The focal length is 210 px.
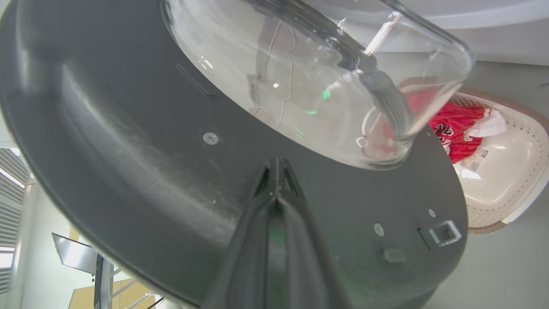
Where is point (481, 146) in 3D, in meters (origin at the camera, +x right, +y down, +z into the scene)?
(0.468, -0.016, 0.457)

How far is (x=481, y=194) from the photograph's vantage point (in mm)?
446

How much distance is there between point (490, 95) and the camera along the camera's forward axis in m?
0.363

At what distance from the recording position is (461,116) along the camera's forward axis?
427mm

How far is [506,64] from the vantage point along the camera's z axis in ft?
1.291

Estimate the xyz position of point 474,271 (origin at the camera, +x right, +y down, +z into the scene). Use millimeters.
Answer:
(467, 273, 465)

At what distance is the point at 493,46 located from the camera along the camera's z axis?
33.7cm

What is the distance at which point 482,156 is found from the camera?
0.454 m

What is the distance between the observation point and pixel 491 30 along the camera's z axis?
0.950 ft

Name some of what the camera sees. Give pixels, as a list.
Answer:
- glass bowl (300, 77)

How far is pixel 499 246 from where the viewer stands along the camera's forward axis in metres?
0.433

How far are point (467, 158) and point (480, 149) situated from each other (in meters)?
0.032
